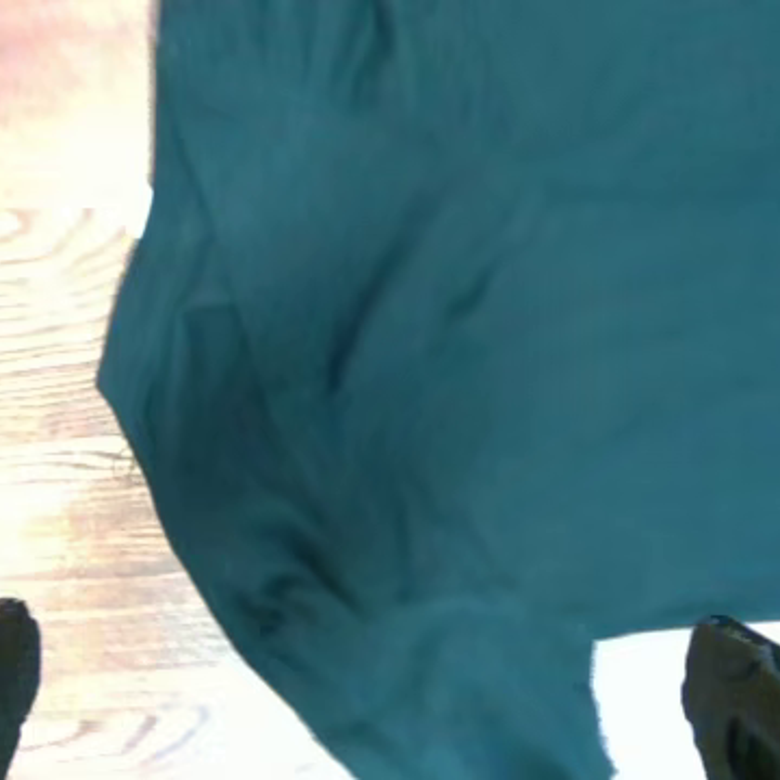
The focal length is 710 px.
Input: Estimate how much forward motion is left before the fingertips draw even with the black garment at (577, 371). Measure in cm.
Output: 26.2
Input: Relative to where the hand is now, is the black garment left or right?
Output: right
